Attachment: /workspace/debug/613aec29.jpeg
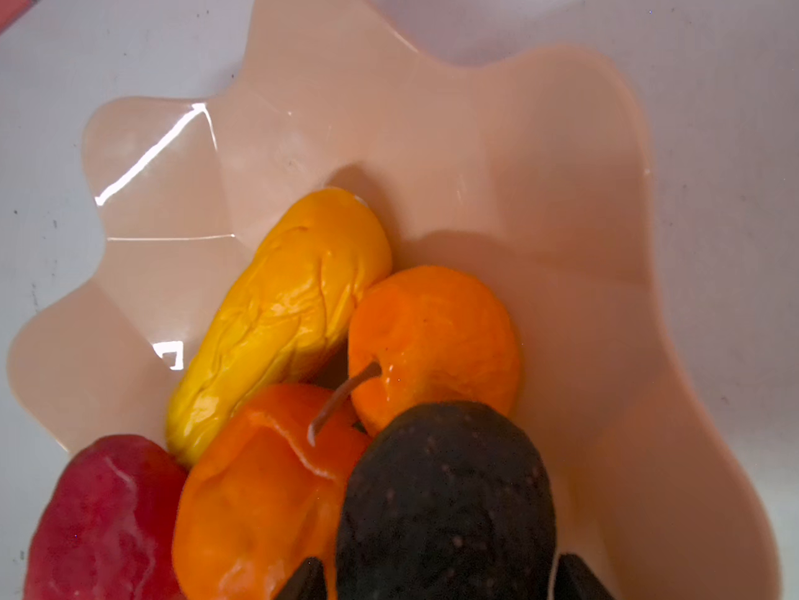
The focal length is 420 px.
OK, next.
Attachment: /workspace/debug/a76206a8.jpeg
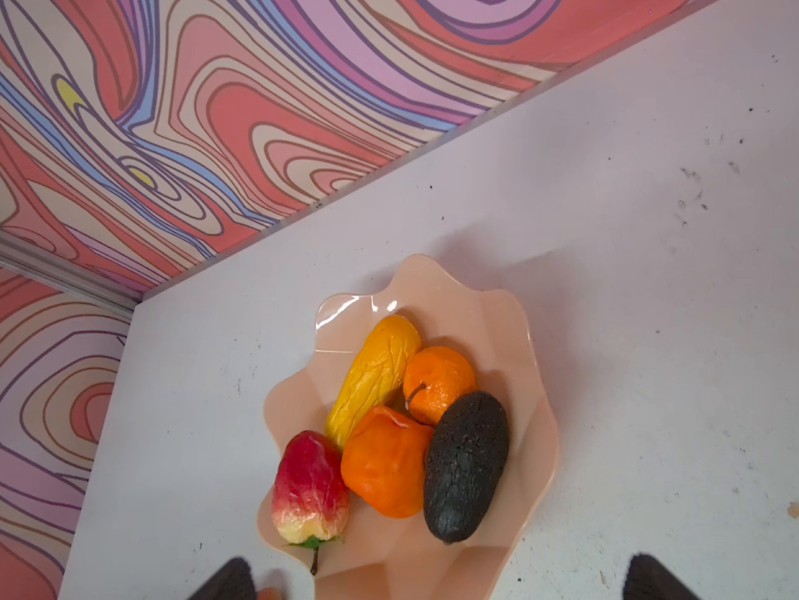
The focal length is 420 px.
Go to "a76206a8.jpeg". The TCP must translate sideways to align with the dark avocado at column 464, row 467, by 2 centimetres to the right.
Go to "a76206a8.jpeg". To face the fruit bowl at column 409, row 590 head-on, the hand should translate 2 centimetres to the left and 18 centimetres down.
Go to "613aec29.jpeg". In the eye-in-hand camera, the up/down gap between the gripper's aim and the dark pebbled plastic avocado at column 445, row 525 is 2 centimetres up.
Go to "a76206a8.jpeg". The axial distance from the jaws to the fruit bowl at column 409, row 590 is 12 centimetres.
